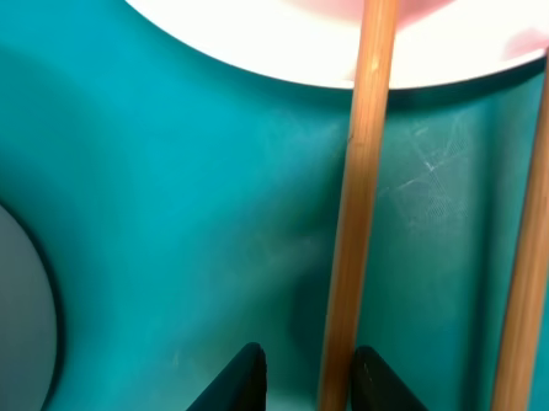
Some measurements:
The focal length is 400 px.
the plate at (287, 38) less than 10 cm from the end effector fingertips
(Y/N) Y
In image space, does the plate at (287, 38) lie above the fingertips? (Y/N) Y
